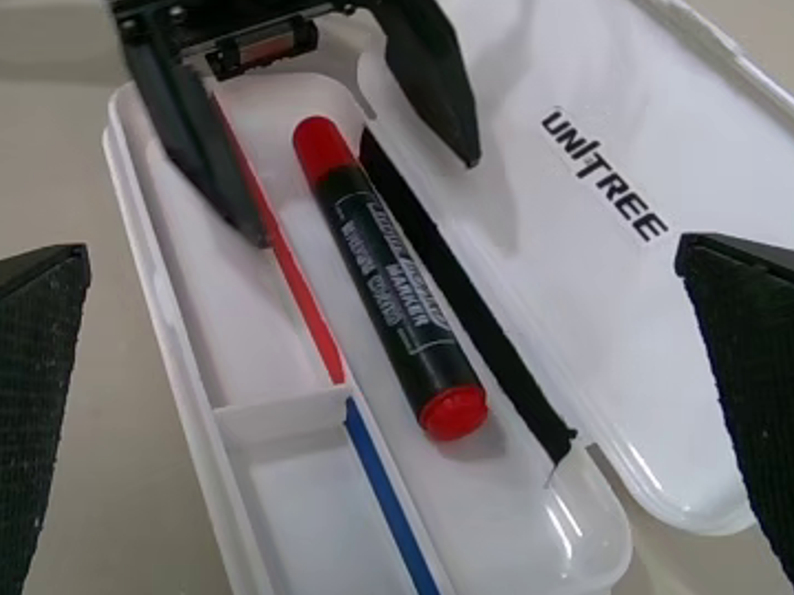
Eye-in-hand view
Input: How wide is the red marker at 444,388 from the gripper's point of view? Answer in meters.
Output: 0.018 meters
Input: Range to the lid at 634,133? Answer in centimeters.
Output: 24.2 centimeters
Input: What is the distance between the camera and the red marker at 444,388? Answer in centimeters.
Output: 21.8 centimeters
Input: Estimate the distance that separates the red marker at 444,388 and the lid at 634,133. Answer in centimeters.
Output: 9.1 centimeters
